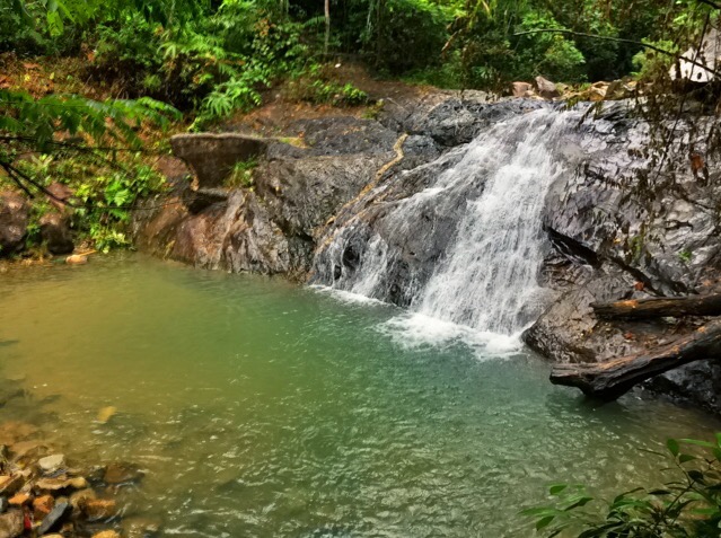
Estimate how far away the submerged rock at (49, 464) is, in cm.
382.0
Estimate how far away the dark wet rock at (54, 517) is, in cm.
324.2
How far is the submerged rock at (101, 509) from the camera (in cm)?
343.0
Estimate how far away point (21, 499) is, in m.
3.342
